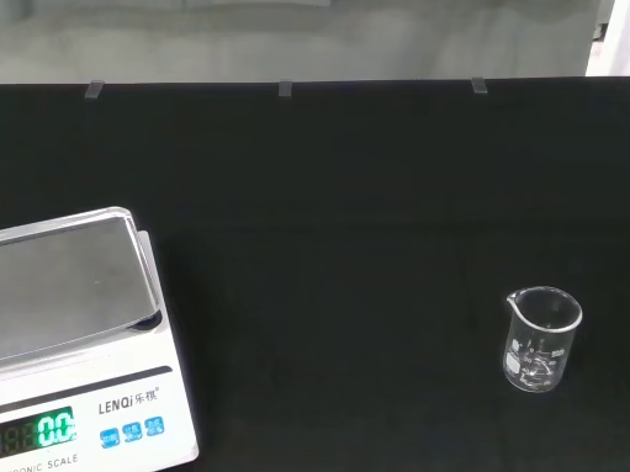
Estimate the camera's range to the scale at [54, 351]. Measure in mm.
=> 577 mm.
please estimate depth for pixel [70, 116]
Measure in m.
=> 0.973 m.
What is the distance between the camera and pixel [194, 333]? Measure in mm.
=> 682 mm.
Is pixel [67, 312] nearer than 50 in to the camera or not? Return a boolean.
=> True
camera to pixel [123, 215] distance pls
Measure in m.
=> 0.674 m.
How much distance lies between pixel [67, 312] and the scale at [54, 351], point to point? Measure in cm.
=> 3.4 cm.
